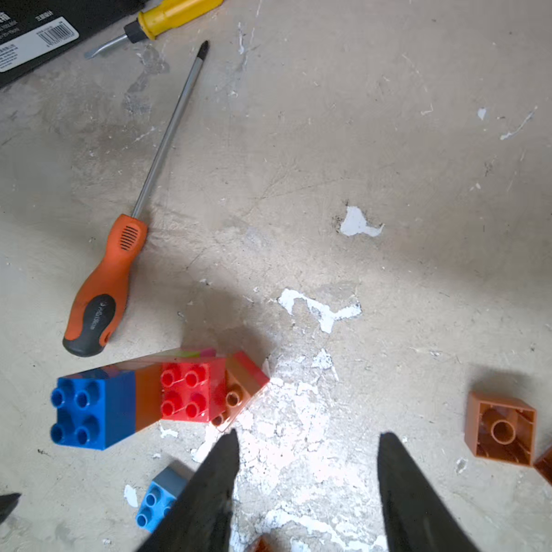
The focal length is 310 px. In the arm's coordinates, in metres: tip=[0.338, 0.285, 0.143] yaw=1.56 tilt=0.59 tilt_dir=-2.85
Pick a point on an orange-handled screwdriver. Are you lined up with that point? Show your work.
Orange-handled screwdriver: at (103, 296)
Where the gripper would land: (341, 367)
Error right in the image ≈ -0.179 m
Error up in the image ≈ 0.048 m
Image right, in the arm's axes = (cos(yaw), sin(yaw)) = (cos(1.56), sin(1.56)) = (0.011, 1.000)
Image up, in the arm's axes = (-sin(yaw), cos(yaw)) = (-1.000, 0.011)
Move = error right × image right + error up × image up = -0.179 × (0.011, 1.000) + 0.048 × (-1.000, 0.011) = (-0.050, -0.178) m
Target = tip + move = (0.338, 0.285) + (-0.050, -0.178) = (0.288, 0.107) m
Distance to move = √((-0.050)² + (-0.178)²) = 0.185 m
Lined up (within 0.02 m)? 0.185 ≥ 0.02, so no
